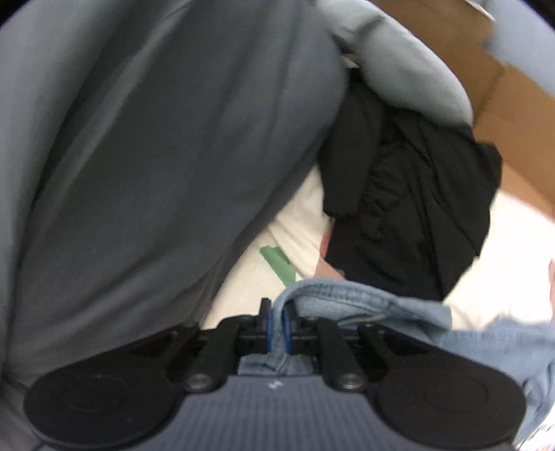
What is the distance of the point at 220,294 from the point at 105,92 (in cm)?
23.6

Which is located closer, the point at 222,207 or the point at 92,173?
the point at 92,173

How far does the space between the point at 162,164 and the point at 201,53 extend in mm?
83

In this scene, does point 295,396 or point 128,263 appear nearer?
point 295,396

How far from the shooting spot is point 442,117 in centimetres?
20.4

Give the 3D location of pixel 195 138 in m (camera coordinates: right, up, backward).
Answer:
(-0.059, 0.076, -0.169)

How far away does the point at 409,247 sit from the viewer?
24.5 cm

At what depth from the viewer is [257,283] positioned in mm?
283

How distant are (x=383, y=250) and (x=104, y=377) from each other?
257 millimetres

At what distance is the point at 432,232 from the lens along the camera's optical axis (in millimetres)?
238

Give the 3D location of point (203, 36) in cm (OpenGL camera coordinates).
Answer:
(-4.9, 13.9, -12.7)

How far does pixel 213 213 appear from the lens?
0.22 metres

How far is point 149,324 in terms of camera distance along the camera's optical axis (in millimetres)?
209

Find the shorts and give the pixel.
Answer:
(347, 298)

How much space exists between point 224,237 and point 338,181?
0.13m

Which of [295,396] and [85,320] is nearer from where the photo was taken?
[295,396]

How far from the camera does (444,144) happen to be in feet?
0.75

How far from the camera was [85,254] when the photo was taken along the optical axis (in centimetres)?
14.0
